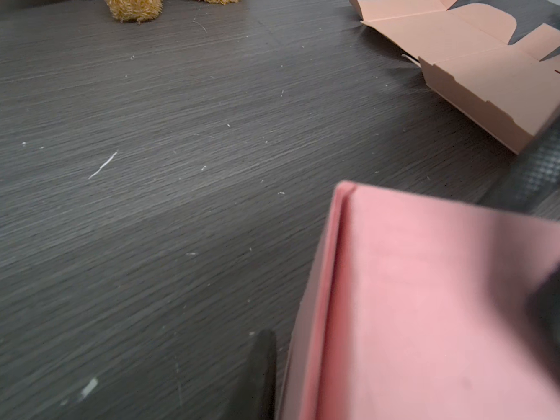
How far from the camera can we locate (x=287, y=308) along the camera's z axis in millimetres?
139

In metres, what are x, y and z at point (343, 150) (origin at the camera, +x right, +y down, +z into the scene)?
(0.046, -0.041, 0.199)

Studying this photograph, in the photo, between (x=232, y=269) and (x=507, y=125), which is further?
(x=507, y=125)

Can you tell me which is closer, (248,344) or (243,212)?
(248,344)

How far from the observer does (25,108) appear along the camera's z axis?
20.5 cm

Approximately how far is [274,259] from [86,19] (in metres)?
0.313

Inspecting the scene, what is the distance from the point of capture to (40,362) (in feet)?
0.406

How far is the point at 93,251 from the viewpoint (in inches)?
5.90

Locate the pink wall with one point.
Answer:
(424, 317)

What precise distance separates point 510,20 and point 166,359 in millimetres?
476

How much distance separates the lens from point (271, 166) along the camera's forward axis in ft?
0.616

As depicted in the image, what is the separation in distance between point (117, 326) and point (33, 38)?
279mm

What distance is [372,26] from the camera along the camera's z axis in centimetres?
31.1

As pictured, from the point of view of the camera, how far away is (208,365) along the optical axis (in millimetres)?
125

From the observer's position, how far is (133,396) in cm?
11.9

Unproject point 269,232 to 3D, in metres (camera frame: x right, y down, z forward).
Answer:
(-0.005, 0.011, 0.161)

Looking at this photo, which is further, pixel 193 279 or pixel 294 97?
pixel 294 97

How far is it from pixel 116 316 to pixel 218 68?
202mm
